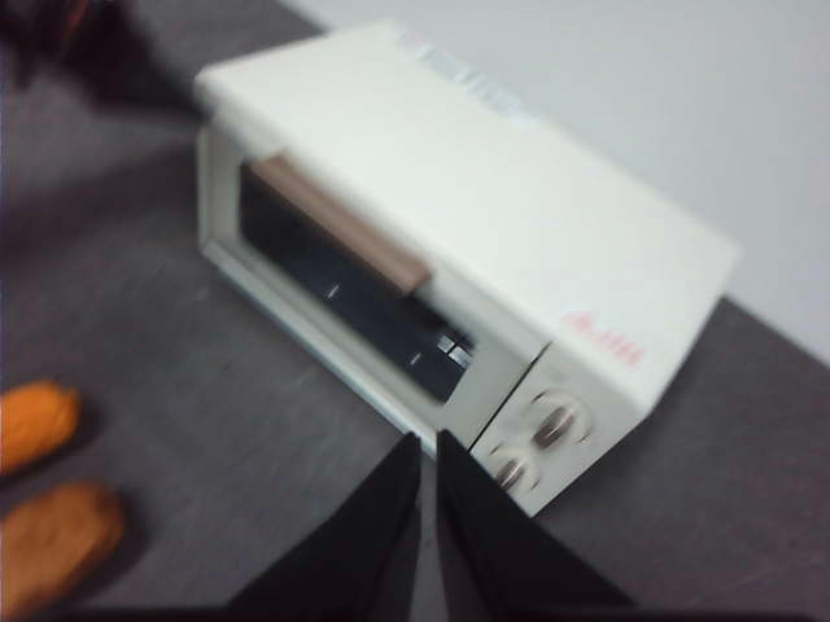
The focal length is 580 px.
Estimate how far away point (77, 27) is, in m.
0.37
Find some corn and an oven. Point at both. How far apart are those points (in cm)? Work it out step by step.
Corn: pixel (33, 420), depth ≈ 37.9 cm
Oven: pixel (493, 182), depth ≈ 40.8 cm
Difference across the image ≈ 34.1 cm
Depth difference = 40.8 − 37.9 = 2.9 cm
Total distance = √(difference across the image² + depth difference²) = √(34.1² + 2.9²) = 34.2 cm
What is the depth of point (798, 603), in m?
0.50
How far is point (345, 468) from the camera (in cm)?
45.9
